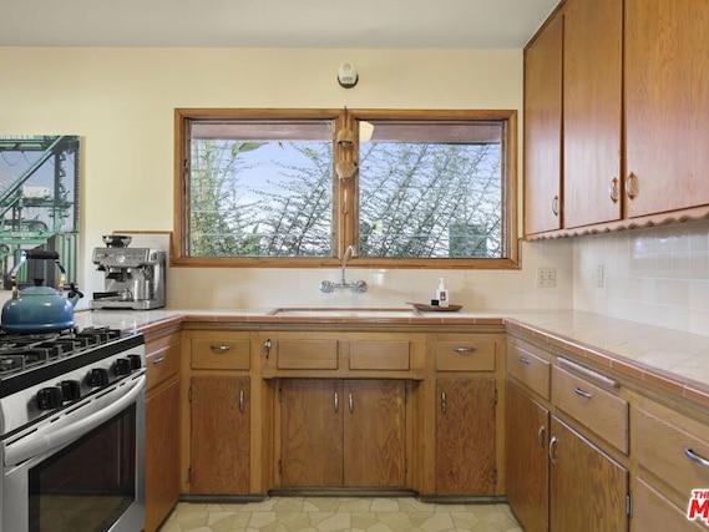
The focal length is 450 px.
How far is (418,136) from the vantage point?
8.98 ft

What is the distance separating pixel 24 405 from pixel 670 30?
201cm

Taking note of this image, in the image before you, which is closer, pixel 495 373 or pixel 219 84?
pixel 495 373

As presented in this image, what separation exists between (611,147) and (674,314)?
0.71 meters

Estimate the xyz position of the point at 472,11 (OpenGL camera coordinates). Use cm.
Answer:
(60, 129, -231)

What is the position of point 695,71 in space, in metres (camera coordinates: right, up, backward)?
(0.95, 0.54, -1.27)

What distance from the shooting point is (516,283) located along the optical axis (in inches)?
105

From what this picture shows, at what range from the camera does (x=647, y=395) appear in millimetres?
1093

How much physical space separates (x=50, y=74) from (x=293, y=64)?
1438 millimetres

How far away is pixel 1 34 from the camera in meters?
2.52

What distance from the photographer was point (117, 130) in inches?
105

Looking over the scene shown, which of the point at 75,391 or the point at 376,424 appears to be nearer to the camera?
the point at 75,391

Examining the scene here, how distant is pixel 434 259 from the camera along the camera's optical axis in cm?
270

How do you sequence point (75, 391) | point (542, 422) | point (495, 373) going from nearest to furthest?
1. point (75, 391)
2. point (542, 422)
3. point (495, 373)

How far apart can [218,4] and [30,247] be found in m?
1.75

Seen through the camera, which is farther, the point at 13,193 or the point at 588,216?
the point at 13,193

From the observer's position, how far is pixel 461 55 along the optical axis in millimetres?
2684

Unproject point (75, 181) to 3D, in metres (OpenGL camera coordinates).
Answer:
(-1.64, 0.50, -2.64)

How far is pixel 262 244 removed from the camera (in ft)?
8.95

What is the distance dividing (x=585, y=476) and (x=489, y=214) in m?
1.67

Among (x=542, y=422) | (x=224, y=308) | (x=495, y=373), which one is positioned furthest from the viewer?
(x=224, y=308)

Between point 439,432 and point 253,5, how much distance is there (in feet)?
7.47

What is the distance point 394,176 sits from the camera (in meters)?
2.74
